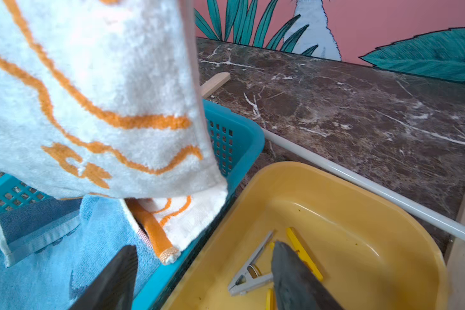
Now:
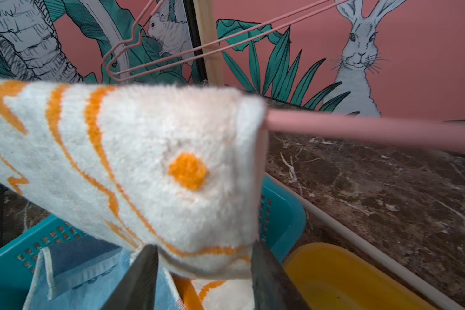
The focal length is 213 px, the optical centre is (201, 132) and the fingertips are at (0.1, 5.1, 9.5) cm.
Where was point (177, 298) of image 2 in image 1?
[137, 229]
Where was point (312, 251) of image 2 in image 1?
[272, 170]
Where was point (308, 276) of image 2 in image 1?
[270, 196]
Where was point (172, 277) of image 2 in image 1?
[128, 207]
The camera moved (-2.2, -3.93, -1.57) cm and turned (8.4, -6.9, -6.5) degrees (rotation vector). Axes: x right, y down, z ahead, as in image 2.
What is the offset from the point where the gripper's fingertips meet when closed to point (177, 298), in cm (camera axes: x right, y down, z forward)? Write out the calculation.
Match in image 1: (137, 229)
Lens distortion: small, but non-square pixels can throw off triangulation
Depth ≈ 19.4 cm
Right of the camera ≈ -2.1 cm
Down from the camera ≈ 14.1 cm
From the fingertips = (right, down, depth) - fingertips = (-2.1, 14.1, 19.4) - (0.1, 5.1, 9.5) = (-2.2, 9.0, 9.9) cm
If I closed now, would that point be between the fingertips? no
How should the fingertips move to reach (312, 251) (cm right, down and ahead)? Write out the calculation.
Match in image 1: (272, 170)
Lens distortion: small, but non-square pixels can throw off triangulation
Depth ≈ 24.6 cm
Right of the camera ≈ 12.8 cm
Down from the camera ≈ 12.8 cm
From the fingertips = (right, down, depth) - fingertips = (12.8, 12.8, 24.6) - (0.1, 5.1, 9.5) = (12.7, 7.7, 15.1) cm
If I closed now, would that point be between the fingertips? no
